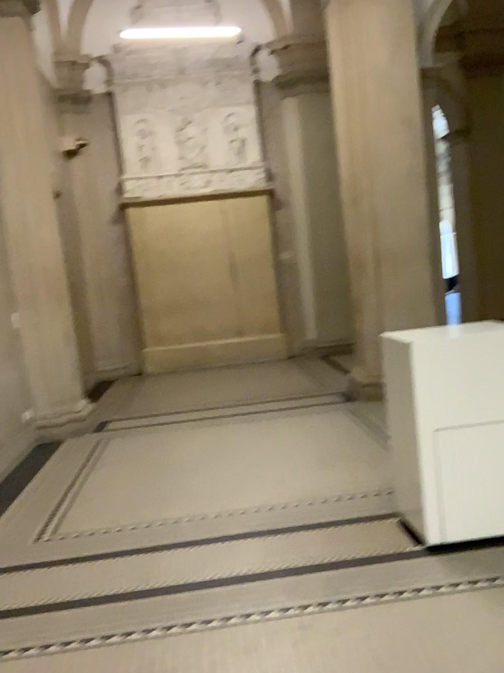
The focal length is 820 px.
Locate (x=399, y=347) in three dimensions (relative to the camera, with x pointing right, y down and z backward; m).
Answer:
(0.69, 0.05, -3.80)

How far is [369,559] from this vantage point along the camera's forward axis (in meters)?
3.77

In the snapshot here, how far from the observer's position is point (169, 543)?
428 centimetres

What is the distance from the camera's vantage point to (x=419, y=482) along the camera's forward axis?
3.79m

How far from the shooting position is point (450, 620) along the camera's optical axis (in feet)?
9.90

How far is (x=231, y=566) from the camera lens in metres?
3.87

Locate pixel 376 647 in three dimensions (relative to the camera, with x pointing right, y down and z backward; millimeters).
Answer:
(451, 1124, -2882)

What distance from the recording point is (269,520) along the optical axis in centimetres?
447

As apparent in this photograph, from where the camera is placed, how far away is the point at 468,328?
3.78m

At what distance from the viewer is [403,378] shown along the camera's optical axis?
3795 millimetres

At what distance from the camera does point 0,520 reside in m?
4.96
